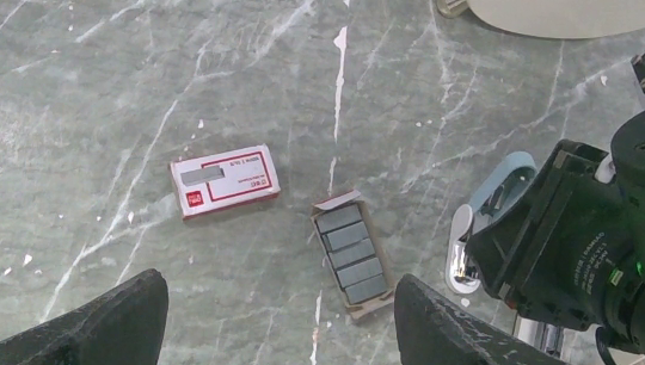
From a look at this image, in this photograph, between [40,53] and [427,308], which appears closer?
[427,308]

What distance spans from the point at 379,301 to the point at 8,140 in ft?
0.902

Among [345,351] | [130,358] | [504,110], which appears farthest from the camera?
[504,110]

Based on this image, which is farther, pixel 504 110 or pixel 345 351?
pixel 504 110

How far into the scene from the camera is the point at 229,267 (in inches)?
13.72

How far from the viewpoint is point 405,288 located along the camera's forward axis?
5.36 inches

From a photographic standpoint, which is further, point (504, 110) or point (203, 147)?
point (504, 110)

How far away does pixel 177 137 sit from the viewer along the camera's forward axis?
1.188 ft

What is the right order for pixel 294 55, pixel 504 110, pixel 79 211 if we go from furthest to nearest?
pixel 504 110
pixel 294 55
pixel 79 211

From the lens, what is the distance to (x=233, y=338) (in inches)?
13.22

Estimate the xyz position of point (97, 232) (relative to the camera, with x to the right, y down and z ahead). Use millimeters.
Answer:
(-147, 32, 328)

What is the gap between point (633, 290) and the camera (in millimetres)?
232

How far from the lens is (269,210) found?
1.208ft

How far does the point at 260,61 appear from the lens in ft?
1.307

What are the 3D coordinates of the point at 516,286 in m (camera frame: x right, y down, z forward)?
(0.108, 0.059, 0.289)

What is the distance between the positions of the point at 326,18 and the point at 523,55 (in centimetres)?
18.8

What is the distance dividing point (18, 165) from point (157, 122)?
0.093 metres

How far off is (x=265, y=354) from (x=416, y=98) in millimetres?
237

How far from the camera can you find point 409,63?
1.443 feet

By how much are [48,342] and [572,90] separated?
0.503 m

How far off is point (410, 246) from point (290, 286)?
3.93 inches

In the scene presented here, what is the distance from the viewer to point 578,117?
0.483m

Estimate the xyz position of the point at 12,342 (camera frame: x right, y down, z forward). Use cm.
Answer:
(-5.5, 2.9, 8.7)
